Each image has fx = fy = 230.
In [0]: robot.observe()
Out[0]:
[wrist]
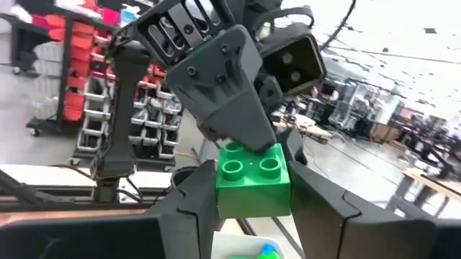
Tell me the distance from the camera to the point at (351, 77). about 5.75 m
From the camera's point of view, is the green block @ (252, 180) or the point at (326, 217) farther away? the green block @ (252, 180)
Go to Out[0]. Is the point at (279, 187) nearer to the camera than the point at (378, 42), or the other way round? the point at (279, 187)
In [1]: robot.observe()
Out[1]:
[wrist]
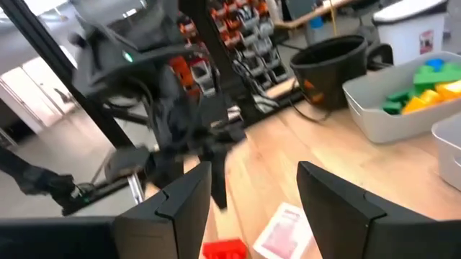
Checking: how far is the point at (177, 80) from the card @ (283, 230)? about 0.27 m
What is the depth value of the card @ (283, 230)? about 0.35 m
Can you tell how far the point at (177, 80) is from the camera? about 0.31 m
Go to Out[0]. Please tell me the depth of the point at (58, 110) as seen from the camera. about 2.26 m
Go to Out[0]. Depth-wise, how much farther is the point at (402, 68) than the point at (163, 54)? about 5.17 m
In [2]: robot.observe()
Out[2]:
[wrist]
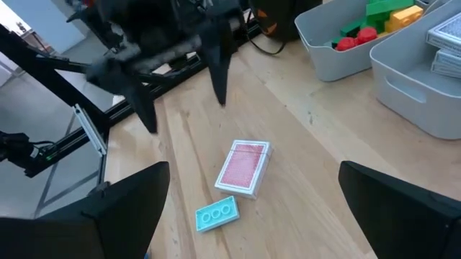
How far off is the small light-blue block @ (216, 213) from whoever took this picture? about 0.34 m
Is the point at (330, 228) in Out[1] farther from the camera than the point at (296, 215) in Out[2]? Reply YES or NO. NO
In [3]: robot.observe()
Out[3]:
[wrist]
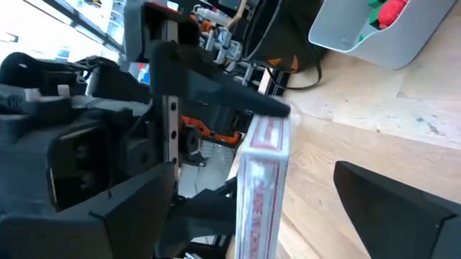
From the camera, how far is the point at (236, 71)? about 2.27 m
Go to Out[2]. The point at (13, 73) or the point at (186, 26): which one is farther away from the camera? the point at (13, 73)
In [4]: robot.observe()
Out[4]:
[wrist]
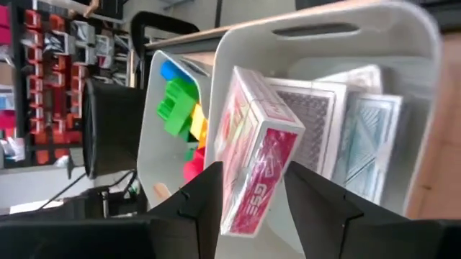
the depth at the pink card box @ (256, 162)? about 0.11 m
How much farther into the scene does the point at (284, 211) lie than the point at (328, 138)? about 0.10 m
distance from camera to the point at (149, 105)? about 0.32 m
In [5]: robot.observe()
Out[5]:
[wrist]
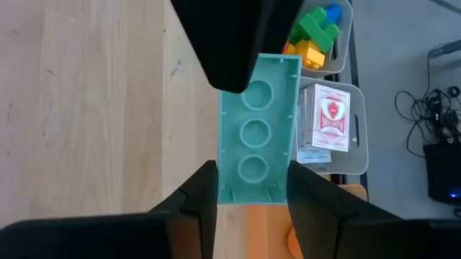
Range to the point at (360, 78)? about 1.75 m
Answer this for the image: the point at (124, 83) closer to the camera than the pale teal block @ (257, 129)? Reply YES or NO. NO
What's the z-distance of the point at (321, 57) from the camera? about 0.36 m
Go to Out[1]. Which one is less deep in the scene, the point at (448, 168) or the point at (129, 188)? the point at (448, 168)
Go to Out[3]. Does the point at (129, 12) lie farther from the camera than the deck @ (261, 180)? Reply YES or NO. YES
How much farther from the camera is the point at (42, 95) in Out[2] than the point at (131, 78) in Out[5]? 4.13 m
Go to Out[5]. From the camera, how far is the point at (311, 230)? about 0.08 m
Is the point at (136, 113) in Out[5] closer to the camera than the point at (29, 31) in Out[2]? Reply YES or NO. YES
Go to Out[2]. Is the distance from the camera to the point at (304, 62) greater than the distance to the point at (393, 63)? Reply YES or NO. YES
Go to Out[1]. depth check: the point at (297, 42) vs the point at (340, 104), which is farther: the point at (297, 42)
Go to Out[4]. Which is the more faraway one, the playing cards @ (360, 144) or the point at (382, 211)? the playing cards @ (360, 144)
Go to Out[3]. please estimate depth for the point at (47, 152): about 0.11 m
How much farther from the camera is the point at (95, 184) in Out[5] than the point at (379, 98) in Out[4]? 0.15 m
